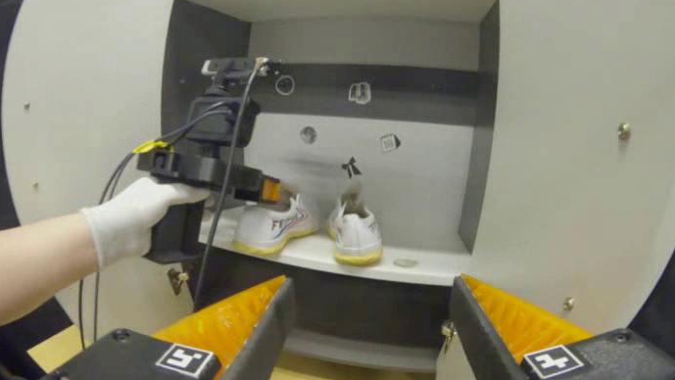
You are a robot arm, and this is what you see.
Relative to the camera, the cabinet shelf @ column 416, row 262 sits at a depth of 17.0 in.
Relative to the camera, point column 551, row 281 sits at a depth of 5.9 in.
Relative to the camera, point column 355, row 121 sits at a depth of 25.0 in.
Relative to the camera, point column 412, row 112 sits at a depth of 23.4 in.
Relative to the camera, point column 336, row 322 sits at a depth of 21.3 in.
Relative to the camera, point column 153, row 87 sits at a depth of 15.5 in.
